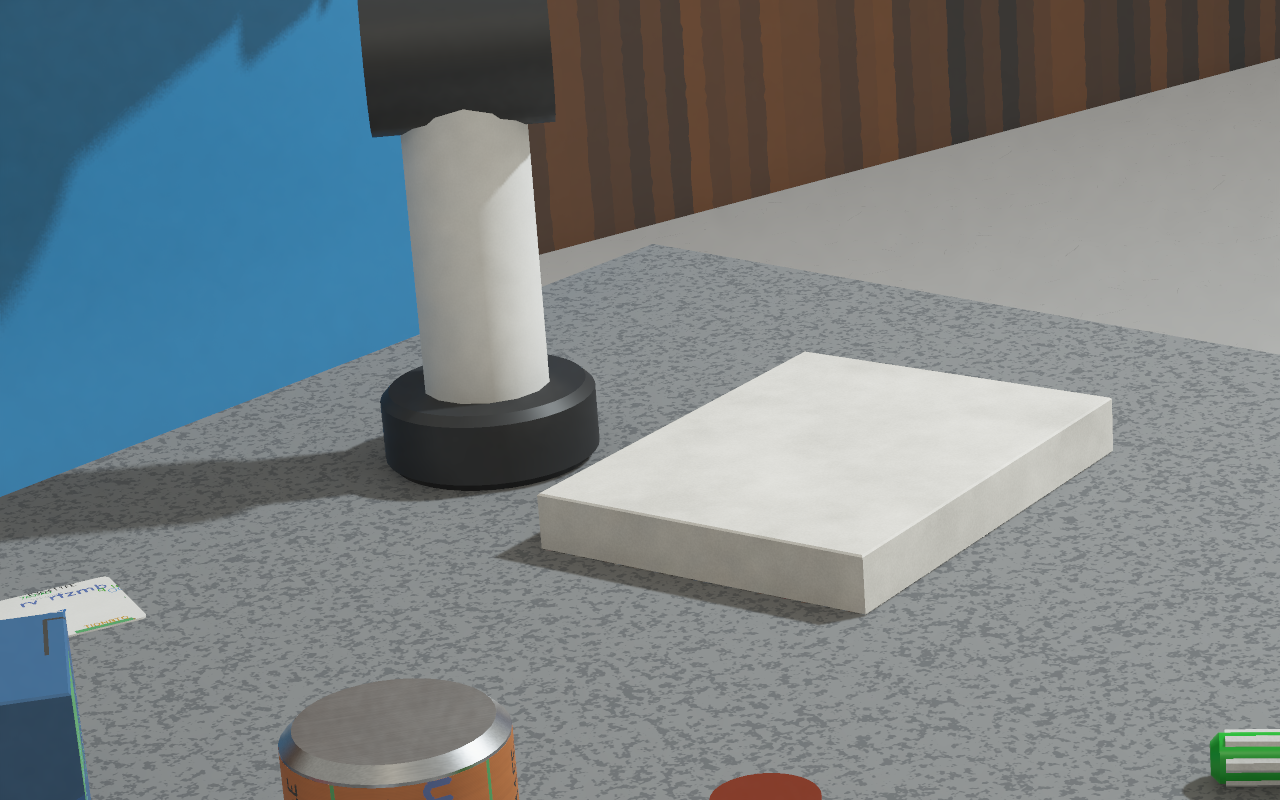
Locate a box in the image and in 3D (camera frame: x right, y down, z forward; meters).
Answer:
(827, 479), at (0.078, 0.033, 1.349)

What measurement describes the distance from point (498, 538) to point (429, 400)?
0.10 meters

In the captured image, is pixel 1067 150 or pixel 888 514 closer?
pixel 888 514

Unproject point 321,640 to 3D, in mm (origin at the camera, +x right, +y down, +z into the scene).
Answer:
(-126, 95, 1290)

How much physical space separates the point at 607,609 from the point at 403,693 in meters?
0.37

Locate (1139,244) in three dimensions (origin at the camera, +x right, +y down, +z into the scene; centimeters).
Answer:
(64.3, -20.0, 419.3)

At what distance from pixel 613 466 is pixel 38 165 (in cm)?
38.5

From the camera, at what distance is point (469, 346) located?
1.44m

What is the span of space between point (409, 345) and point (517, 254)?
0.750 feet

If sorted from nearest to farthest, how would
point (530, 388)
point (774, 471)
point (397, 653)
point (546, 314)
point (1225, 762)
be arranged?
point (1225, 762), point (397, 653), point (774, 471), point (530, 388), point (546, 314)

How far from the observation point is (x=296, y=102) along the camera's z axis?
1.72m

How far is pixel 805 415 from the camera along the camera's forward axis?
4.679 ft

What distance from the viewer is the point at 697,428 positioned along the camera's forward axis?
4.659 feet

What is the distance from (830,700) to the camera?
1.20 metres

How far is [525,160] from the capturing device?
4.681ft

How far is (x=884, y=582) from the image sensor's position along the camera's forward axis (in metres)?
1.28

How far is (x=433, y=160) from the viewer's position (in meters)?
1.41

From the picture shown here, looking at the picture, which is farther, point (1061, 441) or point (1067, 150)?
point (1067, 150)
